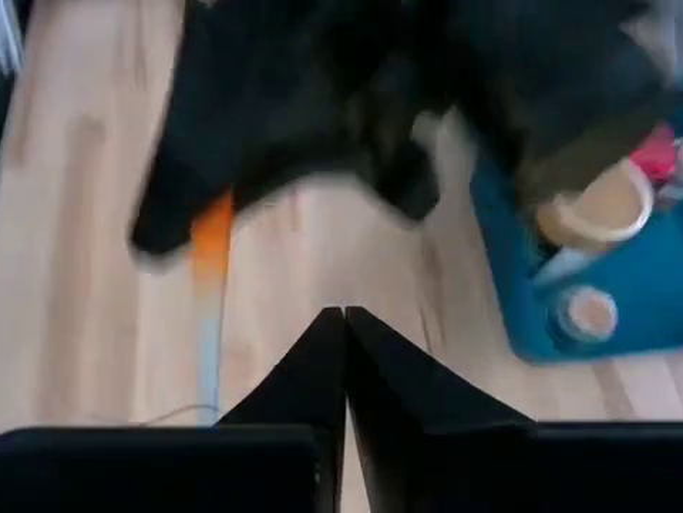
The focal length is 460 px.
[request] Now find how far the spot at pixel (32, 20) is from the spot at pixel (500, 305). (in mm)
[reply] 557mm
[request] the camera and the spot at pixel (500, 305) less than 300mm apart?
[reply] No
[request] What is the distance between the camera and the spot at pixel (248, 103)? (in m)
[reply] 0.131m
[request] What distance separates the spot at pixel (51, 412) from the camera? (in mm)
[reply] 325mm
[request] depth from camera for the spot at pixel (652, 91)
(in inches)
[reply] 4.8in
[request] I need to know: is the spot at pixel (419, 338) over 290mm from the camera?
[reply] Yes
